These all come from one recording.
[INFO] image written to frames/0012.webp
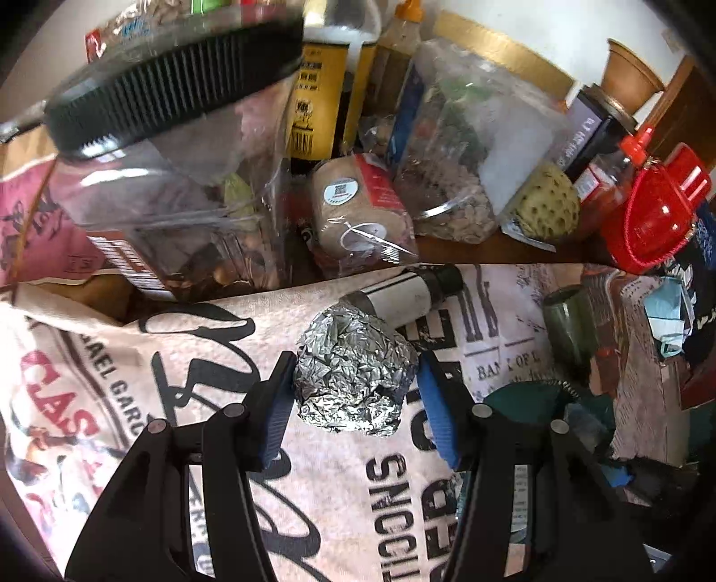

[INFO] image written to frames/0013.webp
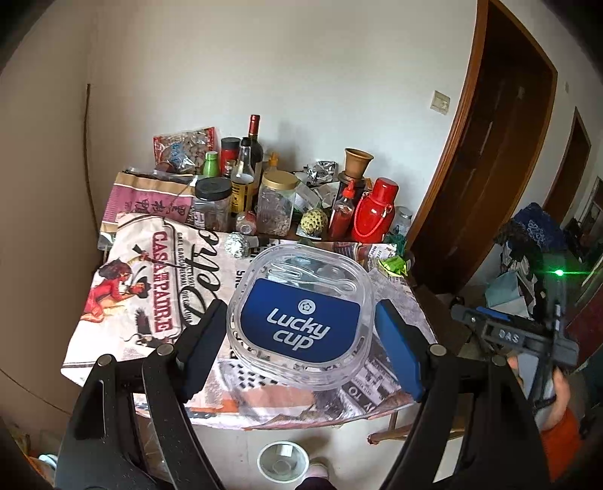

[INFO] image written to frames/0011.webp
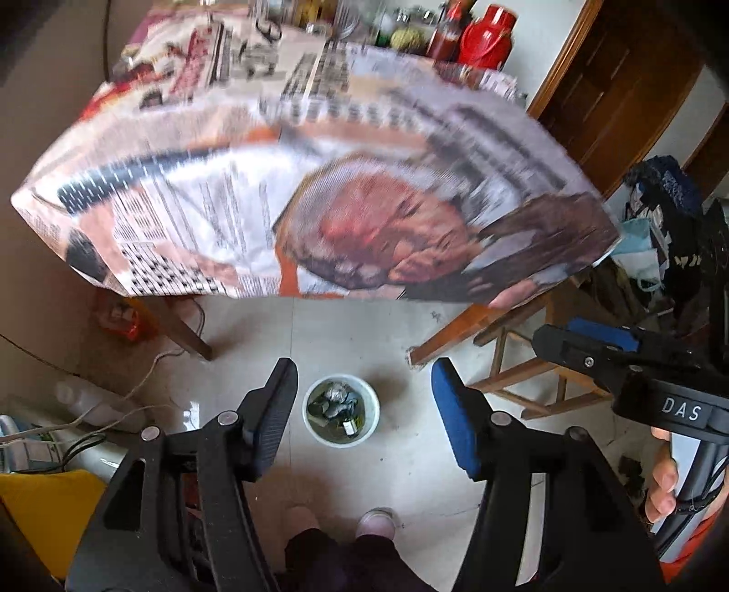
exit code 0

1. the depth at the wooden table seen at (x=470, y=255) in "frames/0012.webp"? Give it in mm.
215 mm
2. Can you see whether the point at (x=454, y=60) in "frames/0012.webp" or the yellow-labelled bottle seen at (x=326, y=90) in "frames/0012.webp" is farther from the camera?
the yellow-labelled bottle seen at (x=326, y=90) in "frames/0012.webp"
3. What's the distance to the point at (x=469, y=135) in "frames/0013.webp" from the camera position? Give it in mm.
1293 mm
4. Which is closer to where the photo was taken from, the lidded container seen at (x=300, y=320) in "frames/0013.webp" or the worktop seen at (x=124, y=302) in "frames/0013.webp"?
the lidded container
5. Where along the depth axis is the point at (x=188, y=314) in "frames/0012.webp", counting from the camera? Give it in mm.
132 mm
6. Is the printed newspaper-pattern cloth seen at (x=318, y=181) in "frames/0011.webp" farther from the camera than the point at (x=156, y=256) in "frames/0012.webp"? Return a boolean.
true
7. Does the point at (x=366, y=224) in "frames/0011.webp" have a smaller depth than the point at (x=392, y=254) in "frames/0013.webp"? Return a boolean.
true
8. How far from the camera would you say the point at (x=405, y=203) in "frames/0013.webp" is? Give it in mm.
1001 mm
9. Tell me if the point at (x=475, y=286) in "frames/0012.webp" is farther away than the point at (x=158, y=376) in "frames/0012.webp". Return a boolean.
true
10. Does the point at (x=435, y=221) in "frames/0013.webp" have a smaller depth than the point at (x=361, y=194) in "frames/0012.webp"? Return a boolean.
false
